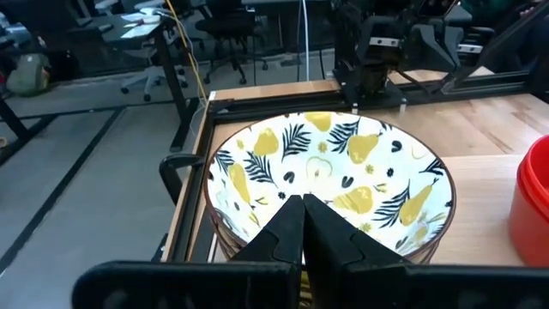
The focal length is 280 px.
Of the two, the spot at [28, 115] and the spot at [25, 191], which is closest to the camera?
spot at [25, 191]
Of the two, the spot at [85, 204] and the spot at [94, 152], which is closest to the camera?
spot at [85, 204]
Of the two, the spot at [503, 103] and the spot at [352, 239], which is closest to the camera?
spot at [352, 239]
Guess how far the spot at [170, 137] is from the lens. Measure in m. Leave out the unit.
2.4
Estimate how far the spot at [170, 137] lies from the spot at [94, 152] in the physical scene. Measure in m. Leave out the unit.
0.7
